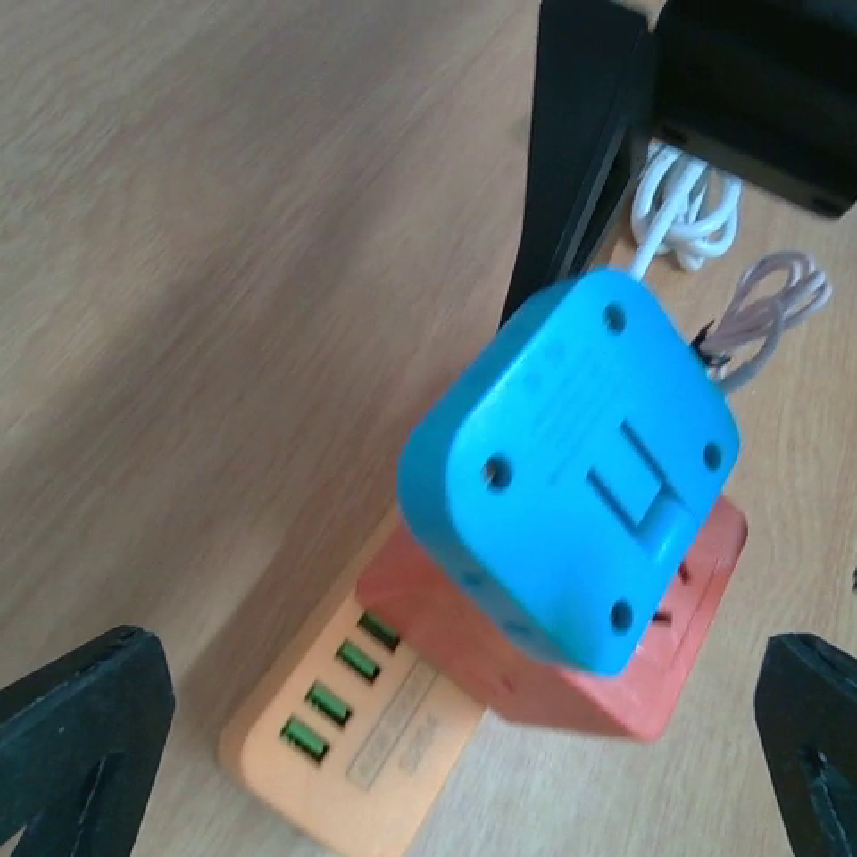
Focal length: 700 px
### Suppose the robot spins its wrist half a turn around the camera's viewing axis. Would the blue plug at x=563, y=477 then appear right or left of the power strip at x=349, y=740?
left

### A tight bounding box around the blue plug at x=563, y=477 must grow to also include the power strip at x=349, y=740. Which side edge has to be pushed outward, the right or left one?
left

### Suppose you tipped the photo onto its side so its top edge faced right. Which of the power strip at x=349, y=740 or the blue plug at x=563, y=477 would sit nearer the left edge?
the power strip

